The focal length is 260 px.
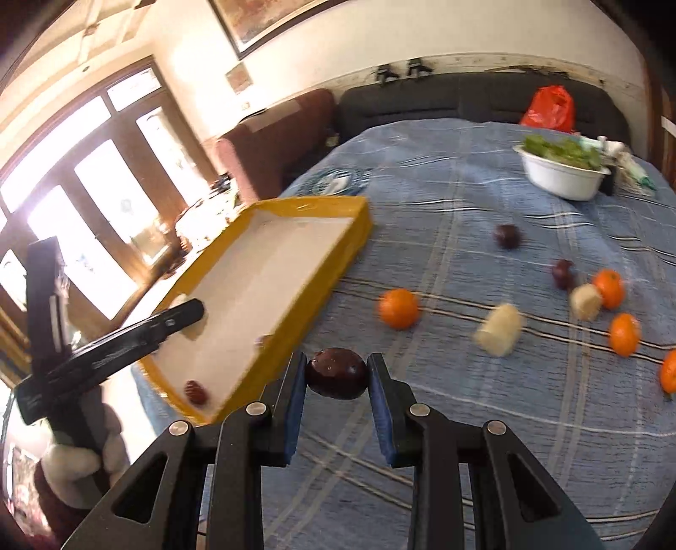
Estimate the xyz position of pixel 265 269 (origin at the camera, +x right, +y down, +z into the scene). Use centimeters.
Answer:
(-9.3, -3.0, 34.4)

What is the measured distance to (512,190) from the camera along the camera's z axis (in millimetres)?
272

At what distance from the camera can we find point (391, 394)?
0.277 ft

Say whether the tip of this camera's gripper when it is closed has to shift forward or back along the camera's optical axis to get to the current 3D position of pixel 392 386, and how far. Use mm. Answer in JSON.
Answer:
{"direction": "back", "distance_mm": 40}

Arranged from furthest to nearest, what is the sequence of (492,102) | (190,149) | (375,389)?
(190,149)
(492,102)
(375,389)

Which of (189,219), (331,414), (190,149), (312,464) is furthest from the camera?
(190,149)

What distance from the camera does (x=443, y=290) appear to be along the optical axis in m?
0.23

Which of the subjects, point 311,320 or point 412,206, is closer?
point 311,320

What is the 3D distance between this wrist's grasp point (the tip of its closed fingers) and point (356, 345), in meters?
0.10

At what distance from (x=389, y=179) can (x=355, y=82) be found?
5.501ft

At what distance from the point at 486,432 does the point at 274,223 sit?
42.1 centimetres

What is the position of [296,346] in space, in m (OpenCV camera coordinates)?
(-0.035, 0.051, 0.238)

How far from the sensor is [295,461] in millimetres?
164

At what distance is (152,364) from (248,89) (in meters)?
2.65

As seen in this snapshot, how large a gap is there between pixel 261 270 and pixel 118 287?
307.2 cm

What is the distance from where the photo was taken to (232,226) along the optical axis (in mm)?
405

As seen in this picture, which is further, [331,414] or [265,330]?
[265,330]

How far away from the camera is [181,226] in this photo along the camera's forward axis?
2.28 m

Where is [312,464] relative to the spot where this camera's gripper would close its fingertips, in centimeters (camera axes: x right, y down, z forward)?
(-1.7, 9.0, 3.0)

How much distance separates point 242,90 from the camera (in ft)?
6.14

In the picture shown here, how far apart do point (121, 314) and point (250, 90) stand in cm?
281.8

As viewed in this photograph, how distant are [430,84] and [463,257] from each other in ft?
4.79

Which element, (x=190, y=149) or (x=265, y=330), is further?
(x=190, y=149)

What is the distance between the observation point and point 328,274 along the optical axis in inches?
10.20

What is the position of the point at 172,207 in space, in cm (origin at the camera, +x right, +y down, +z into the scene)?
(-200.0, -104.4, 263.0)

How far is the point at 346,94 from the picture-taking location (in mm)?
1373

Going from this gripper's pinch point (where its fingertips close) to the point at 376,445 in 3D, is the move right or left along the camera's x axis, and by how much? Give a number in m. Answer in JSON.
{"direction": "right", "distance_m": 0.028}
